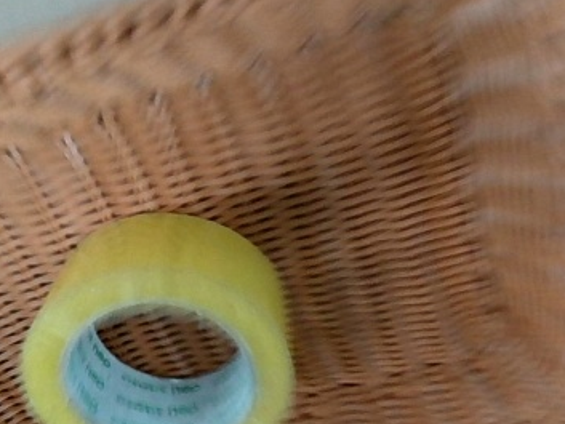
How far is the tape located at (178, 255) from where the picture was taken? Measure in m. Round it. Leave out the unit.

0.25

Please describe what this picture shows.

The picture shows a roll of yellowish tape resting in a brown woven basket.

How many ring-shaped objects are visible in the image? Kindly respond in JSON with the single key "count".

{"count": 1}

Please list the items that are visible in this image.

Roll of tape, woven basket

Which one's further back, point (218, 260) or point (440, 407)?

point (440, 407)

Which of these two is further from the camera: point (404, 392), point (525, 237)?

point (404, 392)

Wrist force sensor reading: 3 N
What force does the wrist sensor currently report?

3 N

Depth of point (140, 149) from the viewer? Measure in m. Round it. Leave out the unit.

0.27

